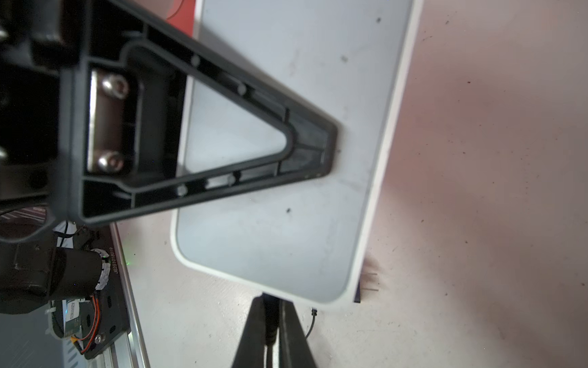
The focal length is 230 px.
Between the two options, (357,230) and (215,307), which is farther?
(215,307)

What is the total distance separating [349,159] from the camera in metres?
0.073

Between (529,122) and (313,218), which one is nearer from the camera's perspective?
(313,218)

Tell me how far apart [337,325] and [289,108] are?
0.724ft

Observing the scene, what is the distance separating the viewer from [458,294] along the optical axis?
0.697ft

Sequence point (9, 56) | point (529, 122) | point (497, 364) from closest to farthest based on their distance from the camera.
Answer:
1. point (9, 56)
2. point (497, 364)
3. point (529, 122)

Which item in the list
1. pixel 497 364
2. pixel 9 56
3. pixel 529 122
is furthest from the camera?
pixel 529 122

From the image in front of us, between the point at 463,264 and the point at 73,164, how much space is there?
0.898 feet

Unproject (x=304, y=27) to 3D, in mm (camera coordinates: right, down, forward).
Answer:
(3, -45, 70)

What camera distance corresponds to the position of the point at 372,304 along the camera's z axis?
0.225 metres

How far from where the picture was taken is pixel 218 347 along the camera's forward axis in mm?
248

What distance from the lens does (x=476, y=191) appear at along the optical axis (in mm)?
235

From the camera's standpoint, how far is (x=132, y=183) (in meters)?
0.066

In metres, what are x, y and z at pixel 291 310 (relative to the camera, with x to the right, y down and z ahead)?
(-0.001, 0.042, 0.083)

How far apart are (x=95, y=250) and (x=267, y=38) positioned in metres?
0.416

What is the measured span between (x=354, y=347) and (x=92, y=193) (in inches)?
9.30

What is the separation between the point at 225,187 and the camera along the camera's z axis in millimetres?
70

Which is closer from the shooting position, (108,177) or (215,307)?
(108,177)

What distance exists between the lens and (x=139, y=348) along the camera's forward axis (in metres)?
0.271

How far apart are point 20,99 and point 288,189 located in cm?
8.7

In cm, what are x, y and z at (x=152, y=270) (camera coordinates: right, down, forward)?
(-20.2, 11.5, 30.5)

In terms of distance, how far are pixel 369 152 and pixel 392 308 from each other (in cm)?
19.8

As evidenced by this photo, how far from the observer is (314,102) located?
72 millimetres
